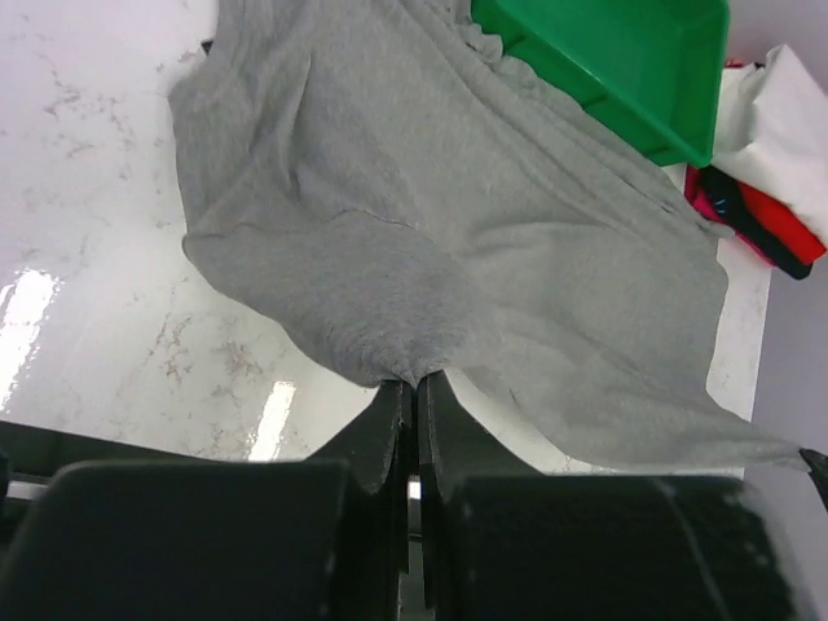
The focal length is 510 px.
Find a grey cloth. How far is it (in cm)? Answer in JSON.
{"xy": [395, 193], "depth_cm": 44.2}
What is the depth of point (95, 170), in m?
0.34
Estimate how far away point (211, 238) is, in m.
0.36
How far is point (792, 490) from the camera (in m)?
0.76
